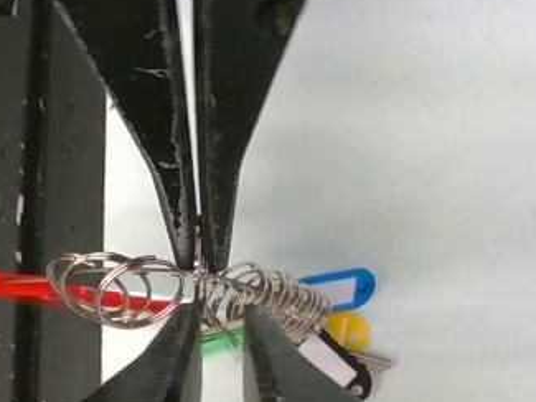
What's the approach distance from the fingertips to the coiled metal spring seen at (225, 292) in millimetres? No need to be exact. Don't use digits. Seventeen millimetres.
